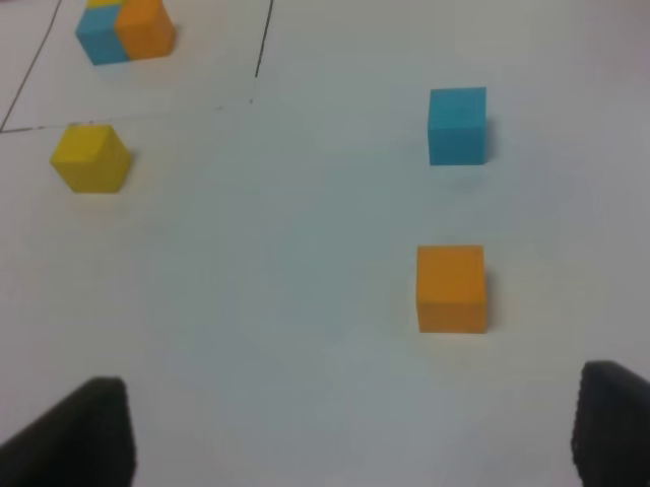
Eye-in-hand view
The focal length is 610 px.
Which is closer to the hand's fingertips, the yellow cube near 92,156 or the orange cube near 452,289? the orange cube
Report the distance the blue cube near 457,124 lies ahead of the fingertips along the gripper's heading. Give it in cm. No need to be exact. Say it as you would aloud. thirty-four centimetres
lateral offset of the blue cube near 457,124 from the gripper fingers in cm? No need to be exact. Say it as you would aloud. nine centimetres right
